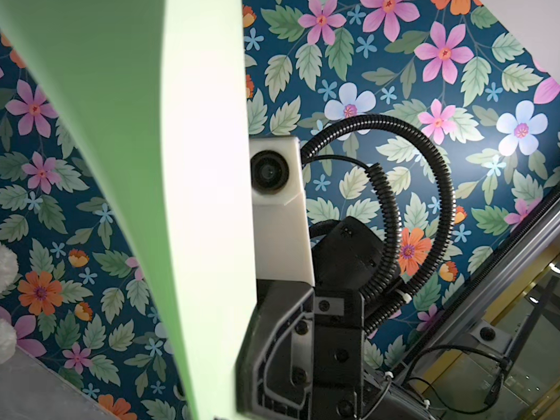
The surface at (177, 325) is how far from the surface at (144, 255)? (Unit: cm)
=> 1.8 cm
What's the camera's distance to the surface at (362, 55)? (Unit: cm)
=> 65.5 cm
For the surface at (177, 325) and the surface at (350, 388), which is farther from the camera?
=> The surface at (350, 388)
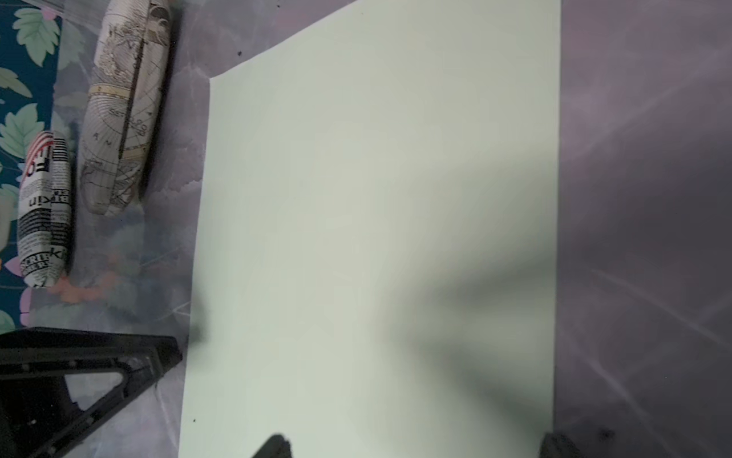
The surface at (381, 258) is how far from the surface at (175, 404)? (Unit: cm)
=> 16.9 cm
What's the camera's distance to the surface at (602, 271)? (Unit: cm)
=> 8.8 cm
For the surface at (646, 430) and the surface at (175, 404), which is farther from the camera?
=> The surface at (175, 404)
